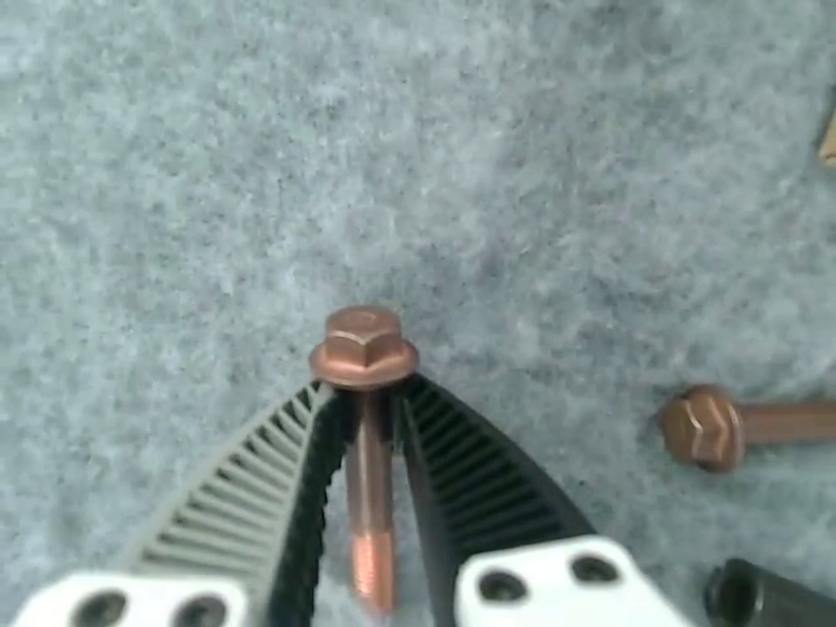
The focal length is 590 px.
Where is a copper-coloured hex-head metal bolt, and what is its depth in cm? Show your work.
Location: (709, 430)
Edges: (660, 421), (800, 441)
Apparent size = √((800 - 660)² + (441 - 421)²) = 141 px
Actual size ≈ 3.1 cm
Distance = focal length × actual size / apparent size = 590 × 3.1 / 141 = 13.0 cm
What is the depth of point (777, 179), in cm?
13.9
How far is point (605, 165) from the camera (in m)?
0.139
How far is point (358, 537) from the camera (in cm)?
12.2
